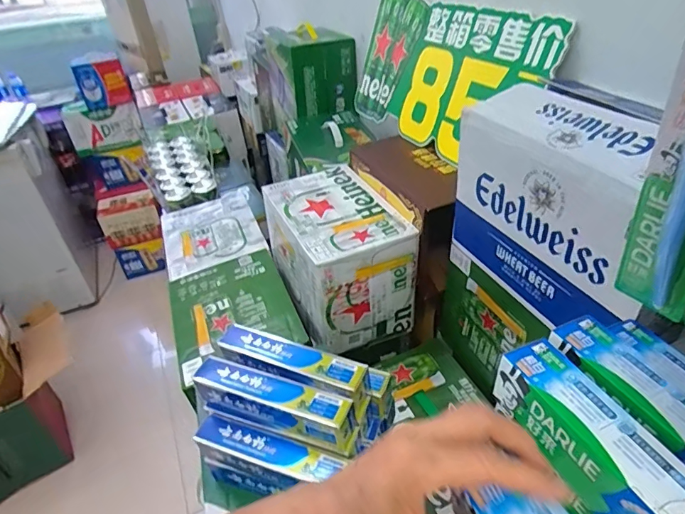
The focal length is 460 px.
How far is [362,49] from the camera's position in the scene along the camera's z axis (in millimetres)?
1295

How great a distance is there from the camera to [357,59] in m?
1.322

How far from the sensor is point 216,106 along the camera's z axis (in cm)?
209.5

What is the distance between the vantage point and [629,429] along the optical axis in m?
0.281

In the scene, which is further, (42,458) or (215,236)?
(42,458)

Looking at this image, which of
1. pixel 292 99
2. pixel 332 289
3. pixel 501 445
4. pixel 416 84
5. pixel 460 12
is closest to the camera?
pixel 501 445

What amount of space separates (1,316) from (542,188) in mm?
1863

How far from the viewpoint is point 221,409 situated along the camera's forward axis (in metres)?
0.537

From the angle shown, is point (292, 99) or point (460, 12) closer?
point (460, 12)

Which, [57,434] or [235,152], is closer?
[57,434]

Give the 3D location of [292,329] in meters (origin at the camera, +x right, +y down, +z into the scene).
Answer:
(-0.085, 0.122, 0.784)

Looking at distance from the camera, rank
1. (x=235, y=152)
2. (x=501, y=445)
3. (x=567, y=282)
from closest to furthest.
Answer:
1. (x=501, y=445)
2. (x=567, y=282)
3. (x=235, y=152)

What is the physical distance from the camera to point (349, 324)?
75.4 centimetres

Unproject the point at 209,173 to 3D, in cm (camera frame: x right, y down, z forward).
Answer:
(-35.1, -22.0, 122.0)

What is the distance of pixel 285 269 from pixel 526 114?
0.494 metres

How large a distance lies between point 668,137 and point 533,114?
297 mm

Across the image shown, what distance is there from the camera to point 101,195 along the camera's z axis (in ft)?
8.209

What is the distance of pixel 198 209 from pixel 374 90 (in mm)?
502

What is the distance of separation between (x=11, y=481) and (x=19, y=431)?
0.256 m

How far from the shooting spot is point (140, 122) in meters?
2.196

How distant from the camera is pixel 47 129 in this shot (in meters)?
2.446

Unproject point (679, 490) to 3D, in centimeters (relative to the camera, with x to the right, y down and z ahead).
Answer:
(18.2, 12.7, 25.0)

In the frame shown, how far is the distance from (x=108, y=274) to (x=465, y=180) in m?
2.490
